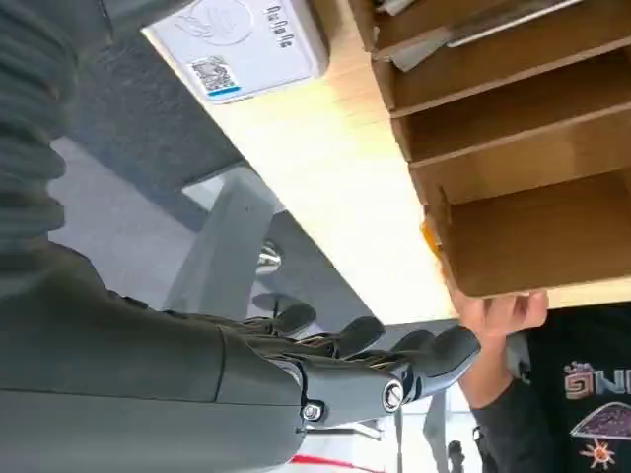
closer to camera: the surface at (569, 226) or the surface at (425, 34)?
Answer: the surface at (425, 34)
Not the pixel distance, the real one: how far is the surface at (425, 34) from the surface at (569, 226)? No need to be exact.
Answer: roughly 116 mm
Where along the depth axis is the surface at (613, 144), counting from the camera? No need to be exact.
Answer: roughly 187 mm
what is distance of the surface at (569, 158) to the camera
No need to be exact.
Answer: roughly 198 mm
